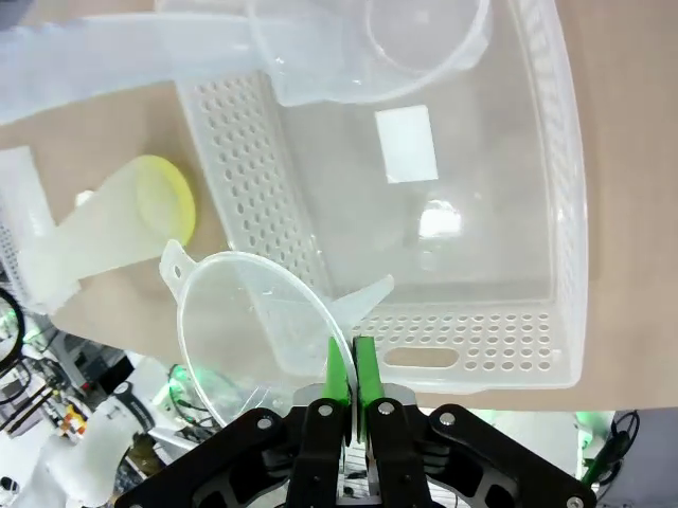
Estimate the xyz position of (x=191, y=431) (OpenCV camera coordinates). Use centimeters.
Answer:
(-40.9, 46.5, 91.1)

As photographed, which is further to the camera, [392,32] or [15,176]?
[15,176]

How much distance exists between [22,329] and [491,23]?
0.827 m

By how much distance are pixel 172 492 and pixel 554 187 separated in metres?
0.254

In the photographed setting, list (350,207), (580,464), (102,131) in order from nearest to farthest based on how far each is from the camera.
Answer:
(350,207) → (102,131) → (580,464)

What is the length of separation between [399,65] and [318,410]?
0.216 meters

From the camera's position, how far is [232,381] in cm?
18.2

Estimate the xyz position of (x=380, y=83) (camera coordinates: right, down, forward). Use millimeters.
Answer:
(26, -118, 237)

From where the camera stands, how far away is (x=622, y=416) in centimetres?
42.5

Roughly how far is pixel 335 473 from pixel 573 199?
0.158m

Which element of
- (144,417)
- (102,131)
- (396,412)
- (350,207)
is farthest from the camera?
(144,417)

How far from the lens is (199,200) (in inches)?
13.71

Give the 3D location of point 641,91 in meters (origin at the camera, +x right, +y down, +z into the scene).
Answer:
(0.186, -0.105, 0.168)

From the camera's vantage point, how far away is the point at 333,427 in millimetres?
91

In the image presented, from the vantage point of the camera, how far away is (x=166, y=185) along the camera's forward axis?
320 millimetres

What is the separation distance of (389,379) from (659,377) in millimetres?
245

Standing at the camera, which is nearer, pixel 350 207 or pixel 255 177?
pixel 255 177

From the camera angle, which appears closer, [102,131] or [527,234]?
[527,234]

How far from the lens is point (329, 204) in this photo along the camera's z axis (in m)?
0.295

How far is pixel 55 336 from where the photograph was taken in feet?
4.603

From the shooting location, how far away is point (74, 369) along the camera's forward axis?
1468 millimetres

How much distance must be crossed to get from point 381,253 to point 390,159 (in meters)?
0.075

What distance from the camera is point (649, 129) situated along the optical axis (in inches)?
6.90
